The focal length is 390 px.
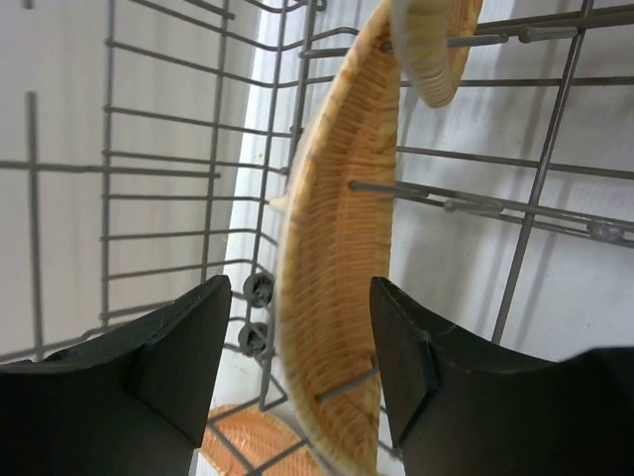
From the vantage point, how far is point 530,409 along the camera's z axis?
48 millimetres

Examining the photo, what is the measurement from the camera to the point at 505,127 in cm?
22.8

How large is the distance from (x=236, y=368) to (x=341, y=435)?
28.2cm

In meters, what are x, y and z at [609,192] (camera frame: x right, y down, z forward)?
(0.148, -0.026, 0.195)

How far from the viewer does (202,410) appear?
11.2 centimetres

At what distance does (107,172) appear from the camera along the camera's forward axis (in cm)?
26.0

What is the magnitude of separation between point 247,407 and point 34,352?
19.9 cm

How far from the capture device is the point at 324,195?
0.16 m

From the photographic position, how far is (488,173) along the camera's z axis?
238 millimetres

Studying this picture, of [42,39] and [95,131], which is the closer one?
[42,39]

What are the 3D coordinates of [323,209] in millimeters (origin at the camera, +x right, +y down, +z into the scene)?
(2, -14, 166)

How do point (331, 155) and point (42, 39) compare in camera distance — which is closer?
point (331, 155)

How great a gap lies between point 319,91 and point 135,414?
27.2 centimetres

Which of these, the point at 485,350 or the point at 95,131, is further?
the point at 95,131

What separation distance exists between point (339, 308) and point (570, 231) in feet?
0.42

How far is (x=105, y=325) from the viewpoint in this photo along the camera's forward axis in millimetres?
284

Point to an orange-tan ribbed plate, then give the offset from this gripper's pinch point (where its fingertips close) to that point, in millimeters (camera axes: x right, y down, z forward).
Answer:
(337, 258), offset (14, -9, 32)

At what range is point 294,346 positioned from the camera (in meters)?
0.16
